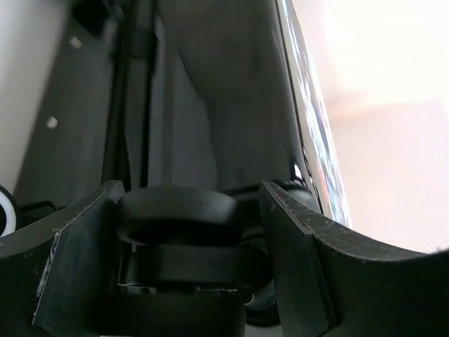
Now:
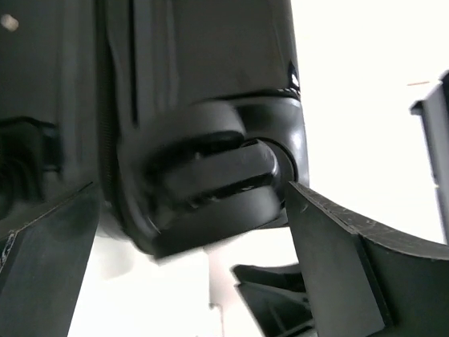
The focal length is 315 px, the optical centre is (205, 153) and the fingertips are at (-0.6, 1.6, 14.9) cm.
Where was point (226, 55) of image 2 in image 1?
[227, 152]
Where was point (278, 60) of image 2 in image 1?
[279, 154]
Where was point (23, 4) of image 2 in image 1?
[63, 107]
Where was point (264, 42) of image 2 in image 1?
[264, 137]
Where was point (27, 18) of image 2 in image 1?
[64, 118]
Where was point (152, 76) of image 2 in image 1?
[159, 172]
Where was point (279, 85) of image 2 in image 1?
[281, 178]
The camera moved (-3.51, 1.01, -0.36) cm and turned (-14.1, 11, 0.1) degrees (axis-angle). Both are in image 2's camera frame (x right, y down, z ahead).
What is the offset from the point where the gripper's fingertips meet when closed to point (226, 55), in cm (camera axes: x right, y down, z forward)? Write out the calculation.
In image 1: (227, 152)
Lens distortion: small
Without the rotation = (227, 152) rotated by (14.1, -11, -0.1) degrees = (166, 72)
Shift in x = 166 - 226 = -60 px
Pixels from centre = 166 - 205 = -39 px
Depth = (focal length * move right - pixels from centre * move ahead) / shift = (315 * (-3.51) - (-39) * (-0.36)) / (-60) = (-1105.65 - 14.04) / (-60) = -1119.69 / (-60) = 18.7 cm
Right of the camera = (x - centre x) * depth / focal length = (226 - 205) * 18.7 / 315 = 1.2 cm
Down from the camera = (y - centre y) * depth / focal length = (55 - 153) * 18.7 / 315 = -5.8 cm
From the fingertips = (right, down, depth) - fingertips = (1.2, -5.8, 18.7) - (-0.6, 1.6, 14.9) = (1.8, -7.4, 3.8) cm
Between the fingers? no
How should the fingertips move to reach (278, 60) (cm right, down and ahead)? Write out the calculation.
In image 1: (279, 154)
Lens distortion: small
Without the rotation = (279, 154) rotated by (14.1, -11, -0.1) degrees = (218, 76)
Shift in x = 218 - 278 = -60 px
Pixels from centre = 218 - 205 = 13 px
Depth = (focal length * move right - pixels from centre * move ahead) / shift = (315 * (-3.51) - 13 * (-0.36)) / (-60) = (-1105.65 - (-4.68)) / (-60) = -1100.97 / (-60) = 18.3 cm
Right of the camera = (x - centre x) * depth / focal length = (278 - 205) * 18.3 / 315 = 4.2 cm
Down from the camera = (y - centre y) * depth / focal length = (60 - 153) * 18.3 / 315 = -5.4 cm
From the fingertips = (right, down, depth) - fingertips = (4.2, -5.4, 18.3) - (-0.6, 1.6, 14.9) = (4.8, -7.0, 3.4) cm
Between the fingers? no
